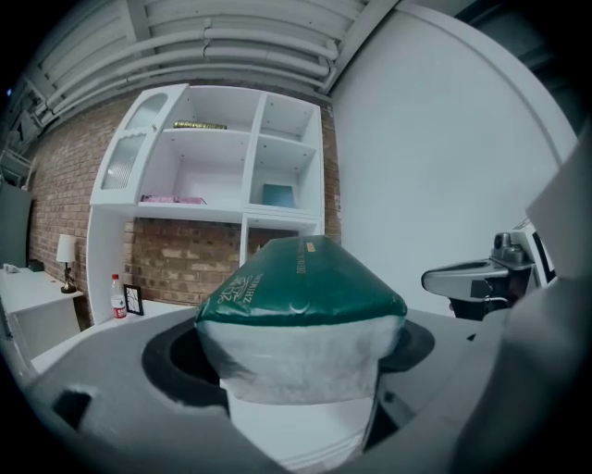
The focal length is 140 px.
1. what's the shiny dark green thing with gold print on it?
It's a packaged item in a green wrapper, with a clear section showing something whitish inside.
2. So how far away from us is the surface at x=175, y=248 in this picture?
60.6 centimeters
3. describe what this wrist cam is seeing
A gripper is at a green and clear package in the foreground, with a white shelving unit against a brick wall, a lamp and a bottle on the left, and exposed pipes along the ceiling.
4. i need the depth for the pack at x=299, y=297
6.6 centimeters
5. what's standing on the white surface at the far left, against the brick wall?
a small table lamp
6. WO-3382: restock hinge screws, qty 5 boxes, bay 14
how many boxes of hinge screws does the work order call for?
5 boxes
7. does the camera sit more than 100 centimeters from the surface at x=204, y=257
Nope
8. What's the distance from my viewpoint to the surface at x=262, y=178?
70.8 centimeters
